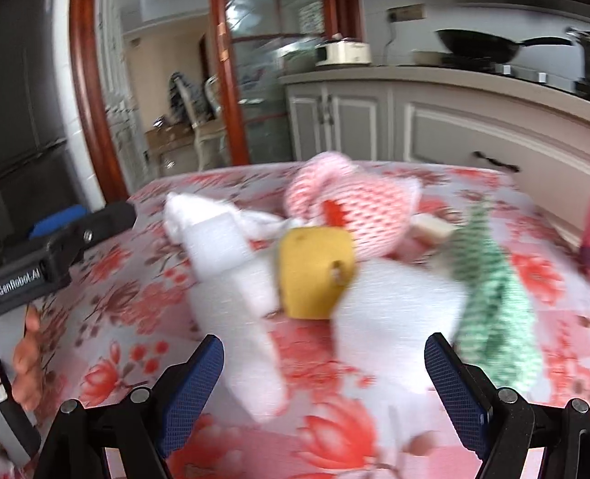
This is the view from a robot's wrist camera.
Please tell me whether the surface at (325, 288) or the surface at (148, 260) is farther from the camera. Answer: the surface at (148, 260)
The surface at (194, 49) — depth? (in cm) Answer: Around 463.0cm.
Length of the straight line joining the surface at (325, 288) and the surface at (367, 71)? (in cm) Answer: The distance is about 85.1cm.
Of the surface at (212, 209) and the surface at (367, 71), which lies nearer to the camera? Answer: Pretty sure it's the surface at (212, 209).
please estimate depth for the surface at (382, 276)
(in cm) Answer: The depth is 17.1cm.
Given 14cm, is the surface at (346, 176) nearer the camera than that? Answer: nope
